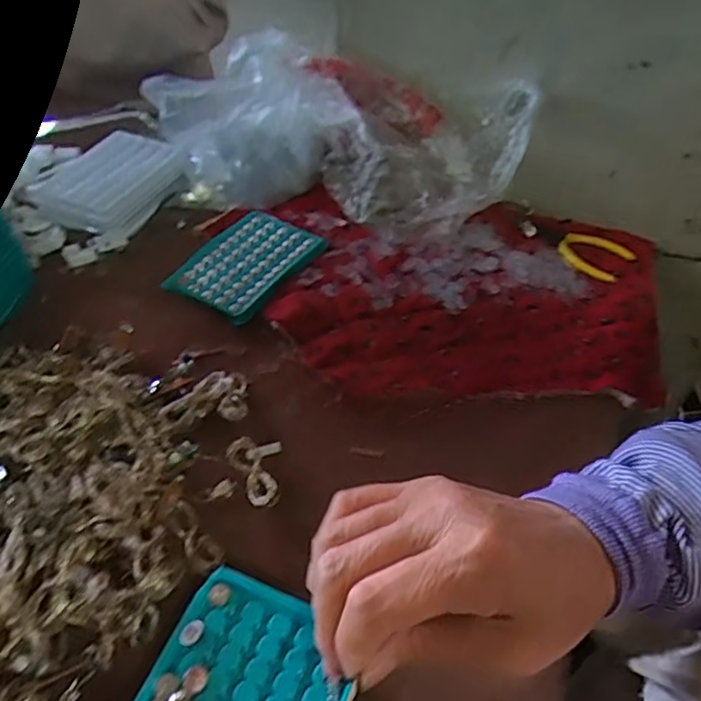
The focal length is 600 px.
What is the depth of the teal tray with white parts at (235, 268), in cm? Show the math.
Edges: (162, 288), (327, 243)
Real span ≈ 15.4 cm
Apparent span = √((327 − 162)² + (288 − 243)²) = 171 px
Depth = focal length × real span ÷ apparent span = 600 × 15.4 ÷ 171 = 54.0 cm
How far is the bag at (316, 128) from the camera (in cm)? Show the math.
Edges: (141, 95), (526, 148)
Real span ≈ 37.1 cm
Apparent span = √((526 − 141)² + (148 − 95)²) = 389 px
Depth = focal length × real span ÷ apparent span = 600 × 37.1 ÷ 389 = 57.2 cm
